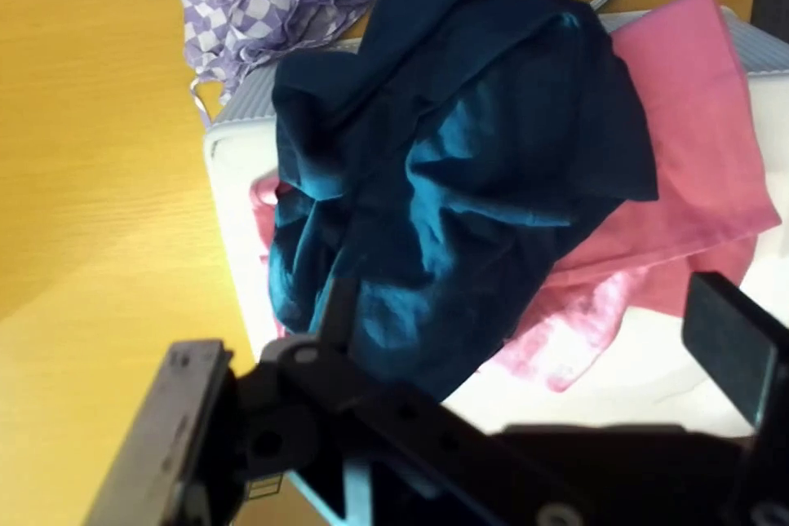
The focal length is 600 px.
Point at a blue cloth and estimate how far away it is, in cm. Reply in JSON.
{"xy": [462, 150], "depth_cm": 28.0}
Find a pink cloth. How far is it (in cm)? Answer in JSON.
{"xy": [702, 117], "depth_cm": 29.9}
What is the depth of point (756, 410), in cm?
13.2
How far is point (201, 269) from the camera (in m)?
0.565
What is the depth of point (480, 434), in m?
0.087
